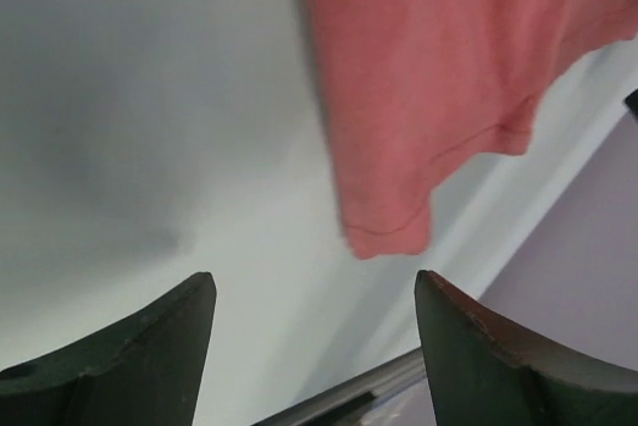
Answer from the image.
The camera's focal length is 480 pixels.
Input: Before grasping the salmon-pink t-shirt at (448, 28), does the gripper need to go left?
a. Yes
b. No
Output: b. No
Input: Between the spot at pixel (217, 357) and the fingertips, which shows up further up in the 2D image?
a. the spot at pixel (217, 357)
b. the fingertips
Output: b. the fingertips
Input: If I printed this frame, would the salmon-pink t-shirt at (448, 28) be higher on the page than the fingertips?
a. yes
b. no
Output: a. yes
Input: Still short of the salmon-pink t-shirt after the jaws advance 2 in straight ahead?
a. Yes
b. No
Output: a. Yes
